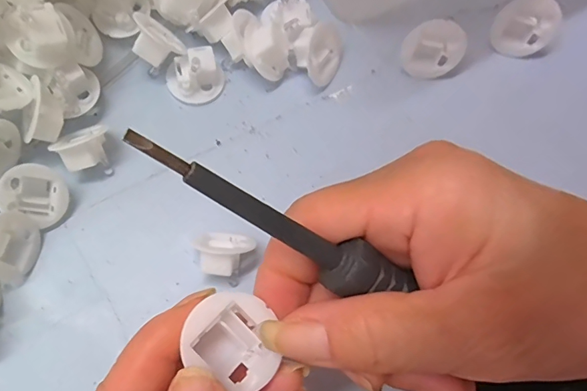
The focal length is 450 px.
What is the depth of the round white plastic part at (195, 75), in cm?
25.3
